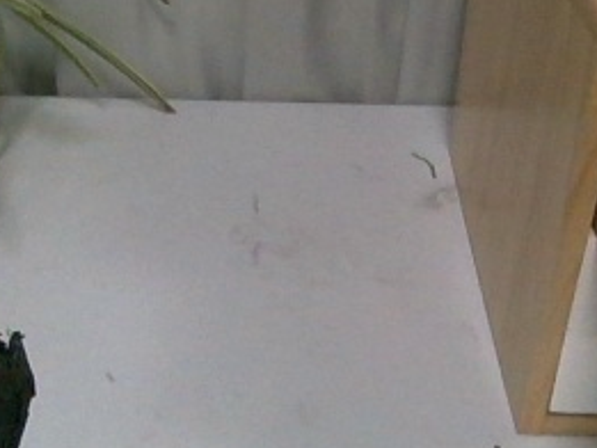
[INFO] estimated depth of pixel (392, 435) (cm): 44.4
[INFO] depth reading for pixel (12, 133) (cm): 66.1
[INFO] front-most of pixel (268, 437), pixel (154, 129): pixel (268, 437)
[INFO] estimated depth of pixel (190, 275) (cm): 54.0
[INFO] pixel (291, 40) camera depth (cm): 67.9
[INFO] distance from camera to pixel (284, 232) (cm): 57.6
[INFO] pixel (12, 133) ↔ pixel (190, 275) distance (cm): 21.1
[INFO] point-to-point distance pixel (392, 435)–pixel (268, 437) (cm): 5.9
